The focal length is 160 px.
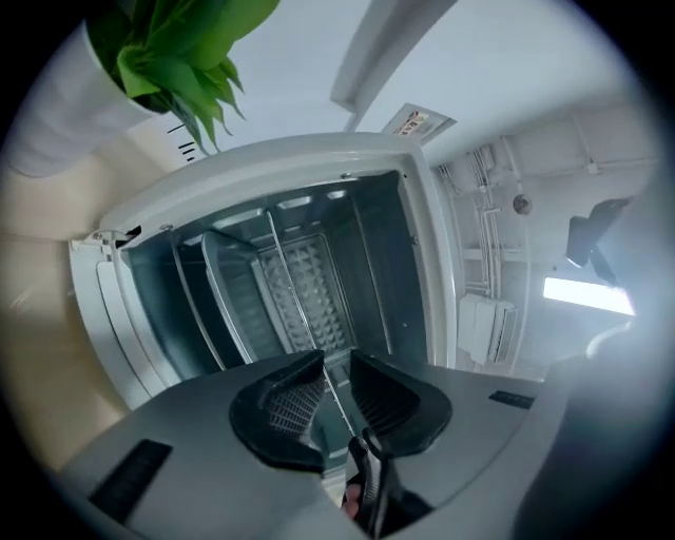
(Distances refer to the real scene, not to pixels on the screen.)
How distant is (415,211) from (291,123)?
103.5cm

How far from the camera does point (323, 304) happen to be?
0.348 m

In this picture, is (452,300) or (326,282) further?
(326,282)

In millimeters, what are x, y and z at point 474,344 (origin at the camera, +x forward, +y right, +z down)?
(1734, 1935, 1083)

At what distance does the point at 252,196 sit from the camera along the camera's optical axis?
8.7cm

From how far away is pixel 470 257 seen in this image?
1.864 metres

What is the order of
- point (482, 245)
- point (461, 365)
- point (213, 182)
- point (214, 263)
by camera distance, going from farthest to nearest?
point (461, 365)
point (482, 245)
point (214, 263)
point (213, 182)

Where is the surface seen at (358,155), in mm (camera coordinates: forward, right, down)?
(92, 13, -74)

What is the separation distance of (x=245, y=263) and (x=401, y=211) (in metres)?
0.243

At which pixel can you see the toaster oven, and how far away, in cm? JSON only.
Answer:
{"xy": [422, 212], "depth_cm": 11.2}

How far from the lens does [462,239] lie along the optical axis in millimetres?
1896

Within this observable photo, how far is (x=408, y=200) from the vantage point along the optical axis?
113 mm

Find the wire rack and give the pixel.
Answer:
(283,286)

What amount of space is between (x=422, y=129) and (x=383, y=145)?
1459 mm

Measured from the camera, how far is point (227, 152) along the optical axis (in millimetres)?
68

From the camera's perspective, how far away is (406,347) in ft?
0.562

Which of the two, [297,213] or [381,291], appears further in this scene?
[381,291]

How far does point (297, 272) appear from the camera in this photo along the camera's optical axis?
32.3cm

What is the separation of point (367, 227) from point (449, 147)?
74.37 inches
